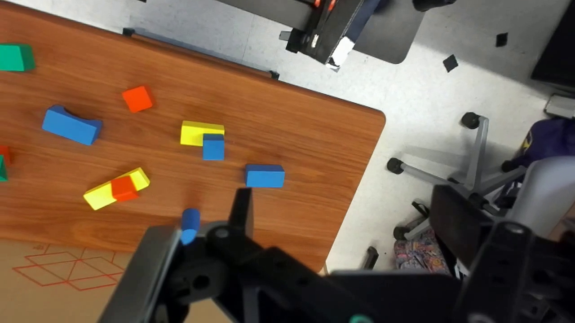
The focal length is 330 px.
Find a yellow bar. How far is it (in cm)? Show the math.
Location: (194, 129)
Endpoints: (201, 145), (203, 123)
Apparent size = √((203 - 201)² + (145 - 123)²) = 22 px
Actual size ≈ 3.3 cm
Distance = focal length × actual size / apparent size = 330 × 3.3 / 22 = 49.5 cm
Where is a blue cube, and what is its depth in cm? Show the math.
Location: (264, 175)
Endpoints: (245, 175), (284, 176)
Apparent size = √((284 - 245)² + (176 - 175)²) = 39 px
Actual size ≈ 6.1 cm
Distance = focal length × actual size / apparent size = 330 × 6.1 / 39 = 51.6 cm
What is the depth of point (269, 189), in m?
0.556
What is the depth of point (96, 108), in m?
0.453
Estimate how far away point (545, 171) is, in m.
0.950
